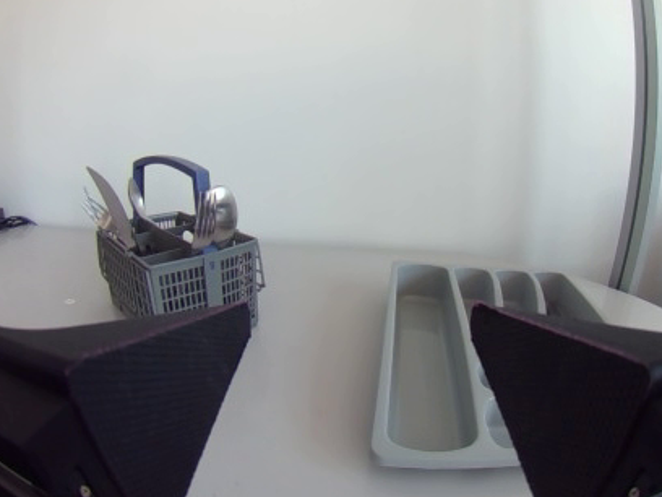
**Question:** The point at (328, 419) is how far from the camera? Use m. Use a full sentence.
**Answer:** The z-distance from the camera to the point at (328, 419) is 0.318 m.

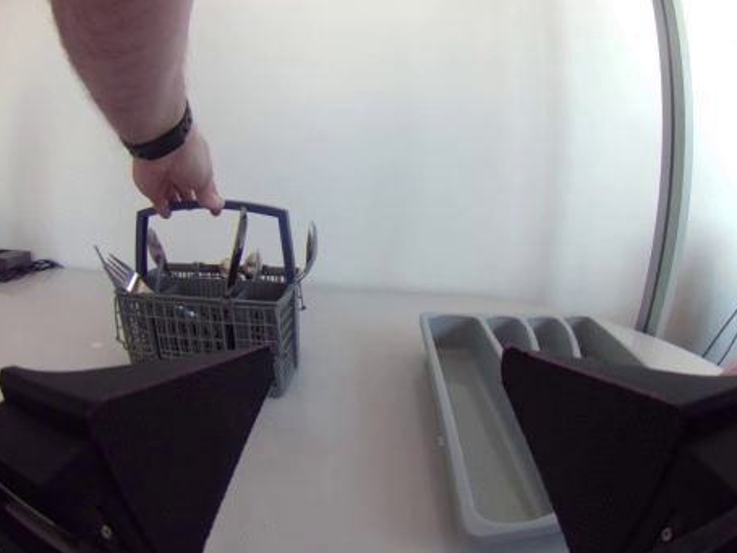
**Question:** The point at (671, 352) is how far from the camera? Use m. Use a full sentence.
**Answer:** The z-distance from the camera to the point at (671, 352) is 0.479 m.

